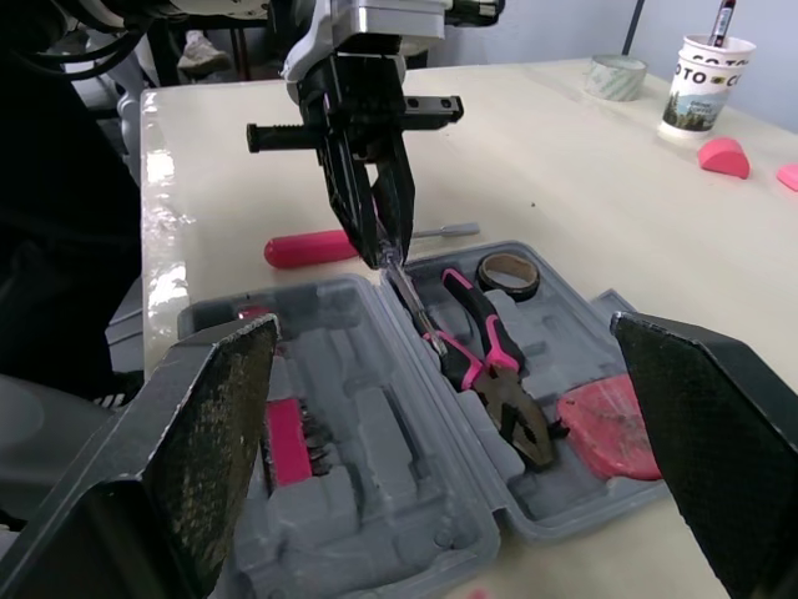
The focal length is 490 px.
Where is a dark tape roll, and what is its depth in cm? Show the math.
Location: (508, 273)
Endpoints: (479, 264), (539, 285)
Size in pixels = √((539 - 479)² + (285 - 264)²) = 64 px
Physical size ≈ 4.2 cm
Distance from the camera = focal length · physical size / size in pixels = 490 · 4.2 / 64 = 32.2 cm
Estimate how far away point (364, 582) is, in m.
0.197
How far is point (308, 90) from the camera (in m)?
0.248
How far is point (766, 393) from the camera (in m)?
0.064
